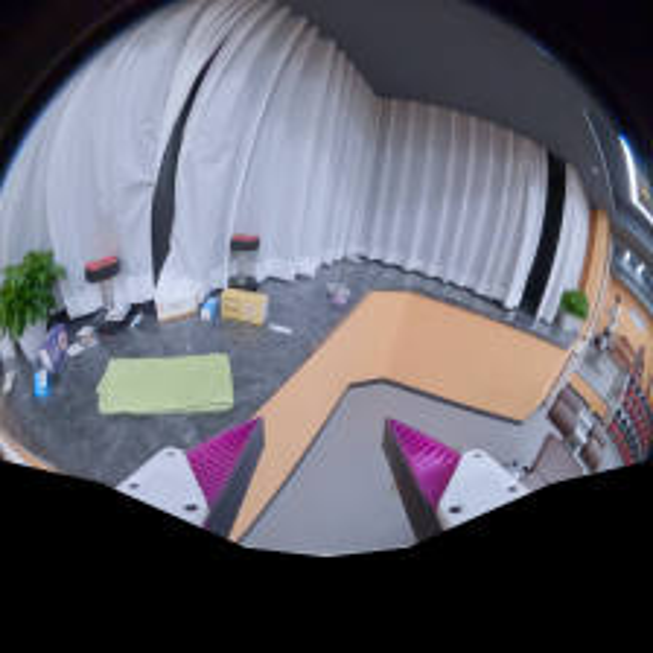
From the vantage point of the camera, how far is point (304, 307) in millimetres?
1121

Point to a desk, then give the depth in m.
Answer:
(438, 351), 1.841 m

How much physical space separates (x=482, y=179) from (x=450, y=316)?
1.190 meters

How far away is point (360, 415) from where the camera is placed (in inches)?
68.37

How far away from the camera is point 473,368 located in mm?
1796

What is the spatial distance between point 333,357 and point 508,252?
1.696 metres

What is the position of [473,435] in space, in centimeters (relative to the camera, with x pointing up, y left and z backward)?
(-89.2, -118.8, -166.9)

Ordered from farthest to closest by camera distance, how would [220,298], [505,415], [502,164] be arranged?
[505,415]
[502,164]
[220,298]

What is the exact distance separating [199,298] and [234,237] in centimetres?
30.8

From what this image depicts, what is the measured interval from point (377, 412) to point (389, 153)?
204.9 centimetres

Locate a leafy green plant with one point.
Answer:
(30, 292)

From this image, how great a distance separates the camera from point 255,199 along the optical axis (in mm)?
1031

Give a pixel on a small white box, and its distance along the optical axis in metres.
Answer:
(182, 304), 0.880 metres

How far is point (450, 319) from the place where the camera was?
1706 mm

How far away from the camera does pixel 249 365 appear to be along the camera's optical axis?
71.9cm

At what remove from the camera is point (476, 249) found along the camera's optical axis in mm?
1780

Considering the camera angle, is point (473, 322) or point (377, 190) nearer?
point (473, 322)

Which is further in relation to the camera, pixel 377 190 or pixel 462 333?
pixel 377 190

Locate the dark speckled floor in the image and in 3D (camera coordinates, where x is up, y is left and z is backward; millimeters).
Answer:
(292, 336), at (-39, 120, -898)

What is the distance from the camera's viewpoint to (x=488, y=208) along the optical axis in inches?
62.94

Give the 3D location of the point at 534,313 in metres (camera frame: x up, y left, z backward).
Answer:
(0.122, -2.084, -1.905)

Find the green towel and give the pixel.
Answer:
(164, 383)

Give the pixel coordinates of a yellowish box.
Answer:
(246, 304)
